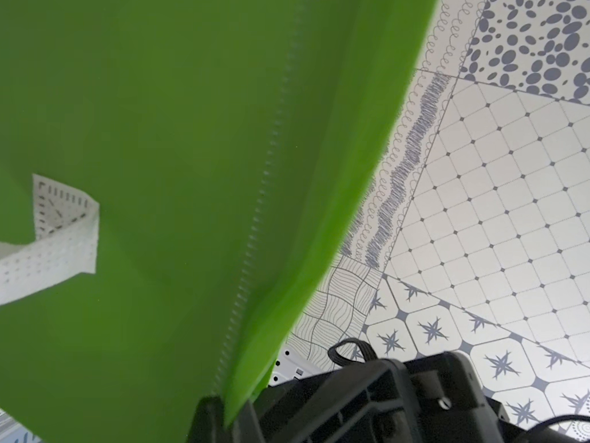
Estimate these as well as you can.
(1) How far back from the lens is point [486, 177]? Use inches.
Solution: 28.4 inches.
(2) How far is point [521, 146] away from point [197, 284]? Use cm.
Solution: 72.4 centimetres.
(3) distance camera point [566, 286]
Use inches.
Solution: 27.8 inches.
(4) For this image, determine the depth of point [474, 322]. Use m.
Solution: 0.763 metres.
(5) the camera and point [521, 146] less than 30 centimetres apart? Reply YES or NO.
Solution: NO.
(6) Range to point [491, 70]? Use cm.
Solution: 69.3 centimetres.
